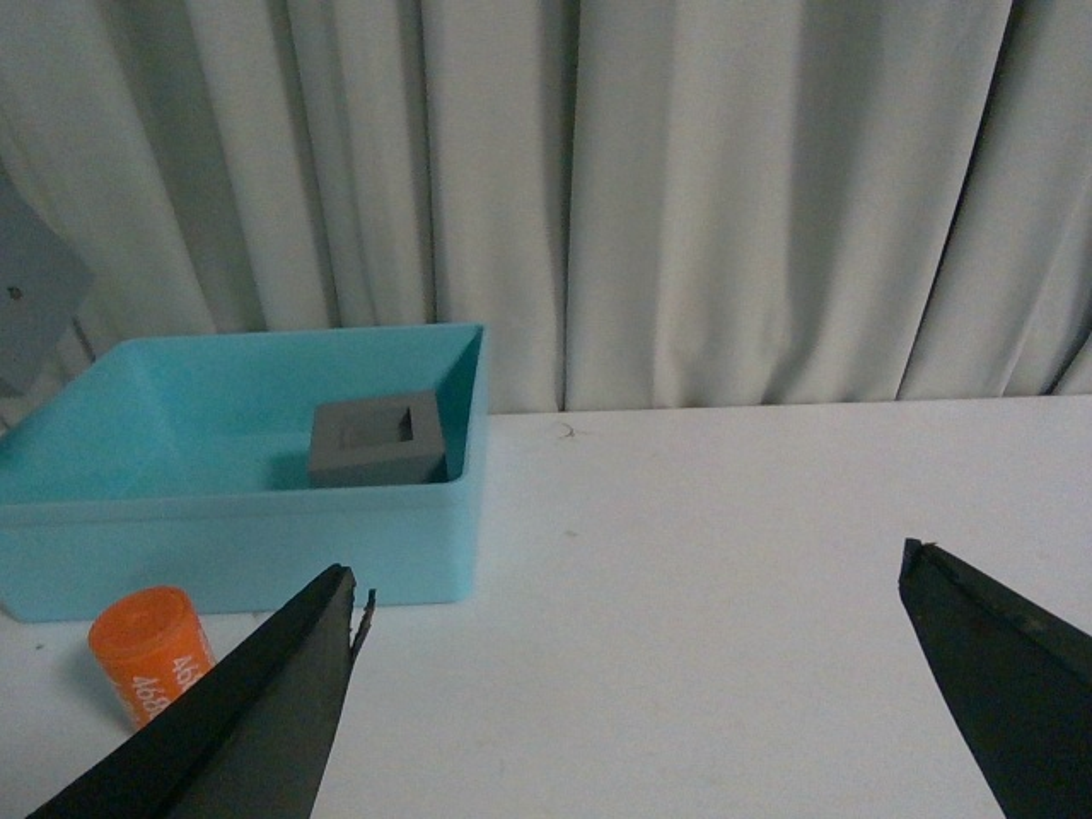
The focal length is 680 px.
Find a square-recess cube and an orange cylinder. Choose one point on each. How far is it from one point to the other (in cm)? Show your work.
Square-recess cube: at (379, 437), depth ≈ 49.5 cm
Orange cylinder: at (151, 652), depth ≈ 32.2 cm
Gap in the image plane ≈ 11.9 cm
Depth gap = 49.5 - 32.2 = 17.3 cm
Straight-line distance = sqrt(gap in the image plane^2 + depth gap^2) = sqrt(11.9^2 + 17.3^2) = 21.0 cm
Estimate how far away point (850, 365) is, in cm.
63.9
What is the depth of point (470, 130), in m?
0.504
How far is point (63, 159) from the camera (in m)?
0.510
